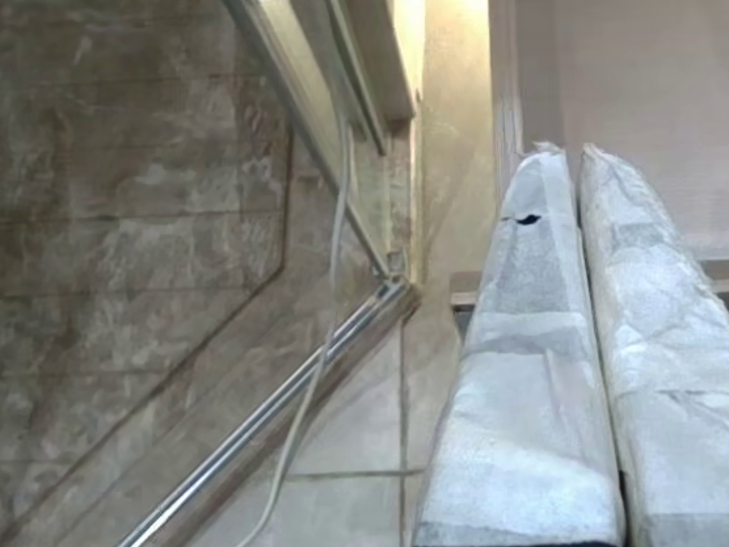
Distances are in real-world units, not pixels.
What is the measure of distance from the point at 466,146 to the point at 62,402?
461 mm

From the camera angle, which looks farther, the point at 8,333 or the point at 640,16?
the point at 8,333

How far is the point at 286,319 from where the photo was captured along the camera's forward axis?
0.832 meters

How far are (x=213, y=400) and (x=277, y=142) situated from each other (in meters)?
0.272

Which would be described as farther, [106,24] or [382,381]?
[106,24]

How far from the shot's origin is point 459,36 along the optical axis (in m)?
0.928

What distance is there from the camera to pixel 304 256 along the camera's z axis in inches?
33.78

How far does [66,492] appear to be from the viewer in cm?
81.4

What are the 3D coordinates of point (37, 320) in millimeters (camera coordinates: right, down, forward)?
(-312, 45, 869)

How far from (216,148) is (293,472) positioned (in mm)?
341

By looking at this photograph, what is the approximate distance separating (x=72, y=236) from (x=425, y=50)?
1.353 feet

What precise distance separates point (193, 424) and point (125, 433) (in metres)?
0.062

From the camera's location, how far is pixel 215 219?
2.888ft

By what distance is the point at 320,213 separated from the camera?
0.875m

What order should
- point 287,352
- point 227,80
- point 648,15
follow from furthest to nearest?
point 227,80 → point 287,352 → point 648,15

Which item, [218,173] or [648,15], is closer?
[648,15]

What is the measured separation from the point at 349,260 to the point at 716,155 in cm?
36.8

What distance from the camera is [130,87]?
942 millimetres

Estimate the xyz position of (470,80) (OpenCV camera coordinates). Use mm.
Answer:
(112, -208, 907)

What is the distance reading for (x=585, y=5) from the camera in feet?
2.055

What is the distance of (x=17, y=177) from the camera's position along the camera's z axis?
92.6cm

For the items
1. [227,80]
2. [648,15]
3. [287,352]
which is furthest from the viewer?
[227,80]

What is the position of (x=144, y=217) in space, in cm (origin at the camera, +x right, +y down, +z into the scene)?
(-22.1, -5.6, 89.0)
